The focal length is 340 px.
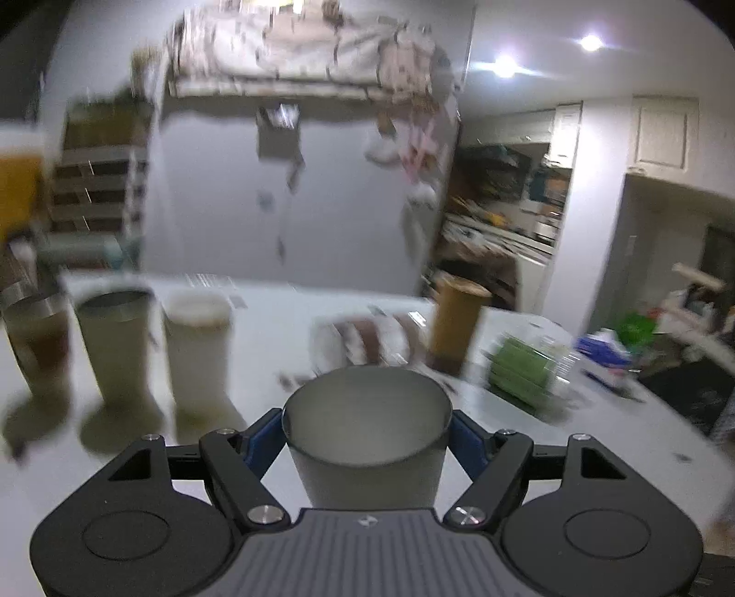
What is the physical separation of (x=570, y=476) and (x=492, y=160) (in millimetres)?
3245

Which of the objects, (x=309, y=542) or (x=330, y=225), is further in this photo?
(x=330, y=225)

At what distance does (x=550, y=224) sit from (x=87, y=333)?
242.9 centimetres

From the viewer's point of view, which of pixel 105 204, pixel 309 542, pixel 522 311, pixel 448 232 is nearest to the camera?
pixel 309 542

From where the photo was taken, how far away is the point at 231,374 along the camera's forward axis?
0.357 metres

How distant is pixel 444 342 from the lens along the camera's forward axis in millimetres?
442

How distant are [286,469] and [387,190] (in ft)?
3.719

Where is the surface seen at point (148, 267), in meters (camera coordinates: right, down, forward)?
(-0.813, -0.249, 1.077)

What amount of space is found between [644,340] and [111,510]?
2123 millimetres

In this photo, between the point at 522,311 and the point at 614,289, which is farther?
the point at 522,311

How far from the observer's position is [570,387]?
0.476 m

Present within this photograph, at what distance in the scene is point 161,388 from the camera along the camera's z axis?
11.83 inches

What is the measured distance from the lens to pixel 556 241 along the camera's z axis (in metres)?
1.872

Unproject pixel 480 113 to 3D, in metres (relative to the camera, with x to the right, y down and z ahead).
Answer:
(1.012, -1.964, 2.463)

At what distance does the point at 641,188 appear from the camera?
133.0 centimetres

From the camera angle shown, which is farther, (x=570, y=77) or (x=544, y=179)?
(x=544, y=179)

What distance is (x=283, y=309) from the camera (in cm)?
55.8

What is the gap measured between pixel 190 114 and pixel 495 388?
4.028 feet

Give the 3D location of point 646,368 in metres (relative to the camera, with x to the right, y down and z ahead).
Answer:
(1.401, 0.174, 1.288)

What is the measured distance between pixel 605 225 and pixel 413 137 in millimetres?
1188

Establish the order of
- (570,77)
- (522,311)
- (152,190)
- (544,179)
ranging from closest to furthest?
(152,190) < (570,77) < (522,311) < (544,179)

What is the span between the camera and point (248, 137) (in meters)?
0.985

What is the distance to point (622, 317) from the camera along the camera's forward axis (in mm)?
1682
